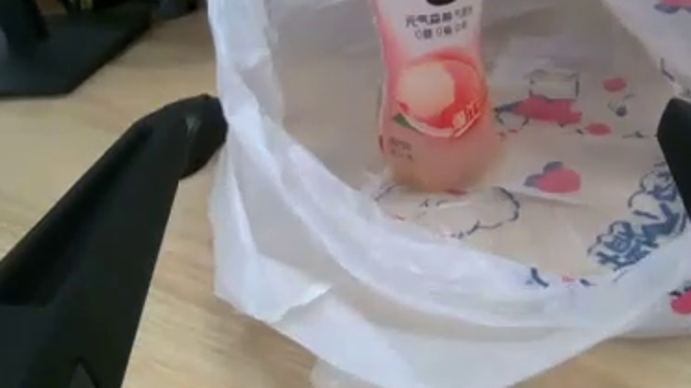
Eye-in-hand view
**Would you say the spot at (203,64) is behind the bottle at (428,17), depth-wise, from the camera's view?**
Yes.

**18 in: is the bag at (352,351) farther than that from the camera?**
No.

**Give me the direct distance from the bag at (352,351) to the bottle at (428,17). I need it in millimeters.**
It's about 156 mm.

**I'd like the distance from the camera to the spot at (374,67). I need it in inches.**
It's about 17.4 in away.

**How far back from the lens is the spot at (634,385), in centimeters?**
The camera is 22.7 cm from the spot at (634,385).

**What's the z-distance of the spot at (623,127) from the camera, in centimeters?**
About 36.2 cm.

